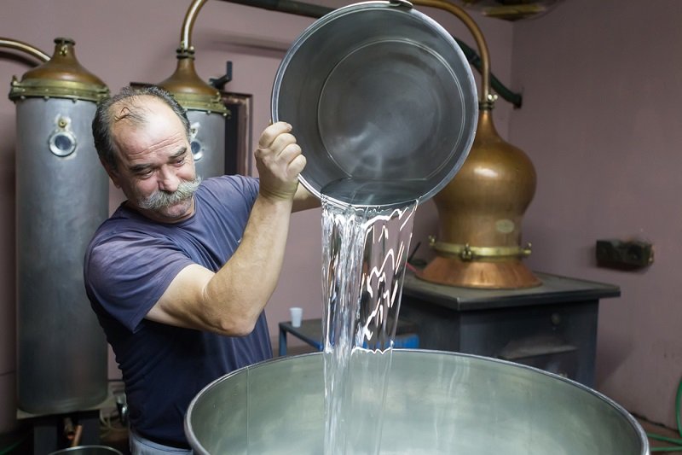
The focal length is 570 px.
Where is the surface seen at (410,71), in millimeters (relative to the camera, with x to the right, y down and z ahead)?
(122, -275, 1007)

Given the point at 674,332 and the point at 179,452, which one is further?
the point at 674,332

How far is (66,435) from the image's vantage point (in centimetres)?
191

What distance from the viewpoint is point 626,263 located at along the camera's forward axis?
2420mm

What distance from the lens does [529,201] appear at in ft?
6.66

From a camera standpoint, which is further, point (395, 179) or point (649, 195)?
point (649, 195)

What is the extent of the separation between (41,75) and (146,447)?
4.02 ft

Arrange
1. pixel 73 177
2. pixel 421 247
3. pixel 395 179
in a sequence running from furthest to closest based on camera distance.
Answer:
1. pixel 421 247
2. pixel 73 177
3. pixel 395 179

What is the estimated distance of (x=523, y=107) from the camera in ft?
9.76

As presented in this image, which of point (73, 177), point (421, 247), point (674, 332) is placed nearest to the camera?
point (73, 177)

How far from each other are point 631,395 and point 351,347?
1.98 m

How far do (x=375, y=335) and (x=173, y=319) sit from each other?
35 centimetres

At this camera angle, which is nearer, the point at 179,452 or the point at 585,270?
the point at 179,452

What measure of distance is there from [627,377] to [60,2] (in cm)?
272

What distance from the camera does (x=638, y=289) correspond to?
93.8 inches

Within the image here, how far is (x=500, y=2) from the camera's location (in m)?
1.24

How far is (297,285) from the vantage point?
102 inches

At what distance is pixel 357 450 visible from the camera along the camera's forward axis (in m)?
0.88

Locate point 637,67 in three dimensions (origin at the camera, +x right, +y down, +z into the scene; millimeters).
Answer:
(1239, -667, 2389)

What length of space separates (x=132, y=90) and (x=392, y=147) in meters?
0.54

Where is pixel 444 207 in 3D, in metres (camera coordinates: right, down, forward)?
(0.37, -0.07, 2.03)

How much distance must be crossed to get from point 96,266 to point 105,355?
3.49 ft

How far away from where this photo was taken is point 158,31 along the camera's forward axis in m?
2.25
